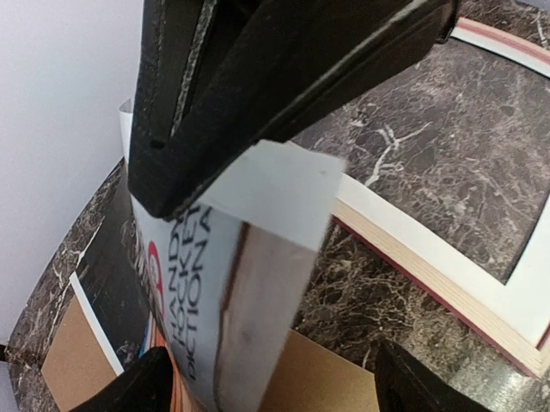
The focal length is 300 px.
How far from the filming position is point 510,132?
0.703ft

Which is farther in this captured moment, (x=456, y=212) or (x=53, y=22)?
(x=53, y=22)

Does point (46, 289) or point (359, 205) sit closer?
point (359, 205)

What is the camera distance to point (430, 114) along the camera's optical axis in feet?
0.86

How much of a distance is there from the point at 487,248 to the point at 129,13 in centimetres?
55.5

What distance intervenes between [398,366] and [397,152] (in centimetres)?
22.9

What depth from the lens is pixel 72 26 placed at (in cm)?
31.7

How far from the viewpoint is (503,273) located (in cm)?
17.3

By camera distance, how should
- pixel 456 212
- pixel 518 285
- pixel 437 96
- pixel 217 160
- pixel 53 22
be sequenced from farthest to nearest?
pixel 53 22 → pixel 437 96 → pixel 456 212 → pixel 518 285 → pixel 217 160

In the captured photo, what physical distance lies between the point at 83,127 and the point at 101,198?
0.12 metres

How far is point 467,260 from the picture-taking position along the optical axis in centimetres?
18.5

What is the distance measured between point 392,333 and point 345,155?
6.71 inches

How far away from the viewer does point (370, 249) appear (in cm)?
23.1

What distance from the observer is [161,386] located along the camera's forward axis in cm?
7.2

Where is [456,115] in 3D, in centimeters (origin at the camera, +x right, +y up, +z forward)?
(19.2, 9.3, 24.8)

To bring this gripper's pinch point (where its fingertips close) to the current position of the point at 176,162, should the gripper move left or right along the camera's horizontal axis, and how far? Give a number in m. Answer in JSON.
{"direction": "left", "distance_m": 0.021}

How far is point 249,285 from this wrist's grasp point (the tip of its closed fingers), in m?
0.05

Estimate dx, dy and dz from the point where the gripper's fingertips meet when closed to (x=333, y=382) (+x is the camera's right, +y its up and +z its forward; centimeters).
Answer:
(4.7, -7.8, 10.0)

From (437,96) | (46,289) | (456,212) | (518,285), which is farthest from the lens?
(46,289)

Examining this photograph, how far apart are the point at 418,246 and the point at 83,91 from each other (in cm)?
49.4

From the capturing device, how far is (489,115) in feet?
0.76

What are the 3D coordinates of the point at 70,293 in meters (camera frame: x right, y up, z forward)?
(-0.301, -0.131, 0.367)

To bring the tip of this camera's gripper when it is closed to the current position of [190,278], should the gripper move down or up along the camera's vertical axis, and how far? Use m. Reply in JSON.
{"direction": "up", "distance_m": 0.037}

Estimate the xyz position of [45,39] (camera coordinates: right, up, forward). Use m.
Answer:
(-0.327, 0.247, 0.299)

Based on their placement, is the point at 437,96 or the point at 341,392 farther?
the point at 437,96

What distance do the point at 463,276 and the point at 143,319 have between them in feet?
1.02

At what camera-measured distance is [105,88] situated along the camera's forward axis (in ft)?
1.33
